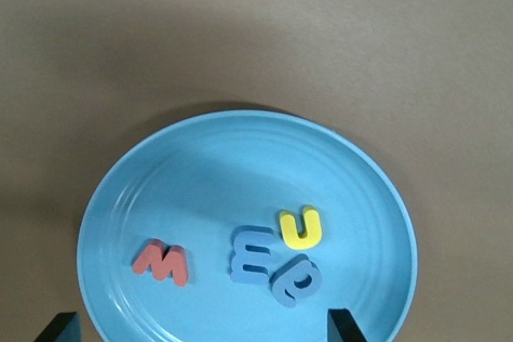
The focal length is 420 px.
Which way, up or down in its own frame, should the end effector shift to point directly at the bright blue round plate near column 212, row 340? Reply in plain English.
In the gripper's frame, pointing straight at the bright blue round plate near column 212, row 340 requires the gripper to move down.

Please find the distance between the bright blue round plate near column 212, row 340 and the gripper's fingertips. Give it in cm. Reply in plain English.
The distance from the fingertips to the bright blue round plate near column 212, row 340 is 12.5 cm.

